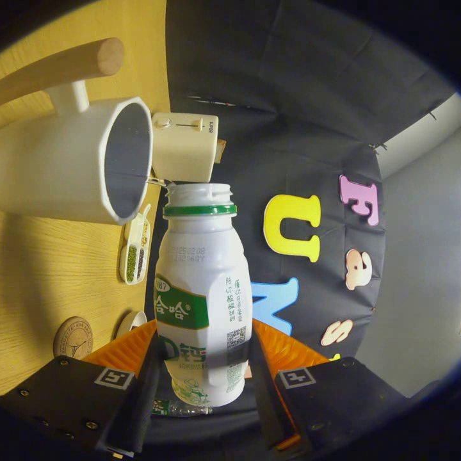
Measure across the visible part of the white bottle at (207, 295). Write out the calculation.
Physical size ≈ 5.1 cm
Edge pixels: (153, 295), (251, 295)
Size in the image = 251 - 153 = 98 px
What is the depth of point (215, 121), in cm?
41.9
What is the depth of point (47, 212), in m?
0.095
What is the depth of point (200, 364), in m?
0.099
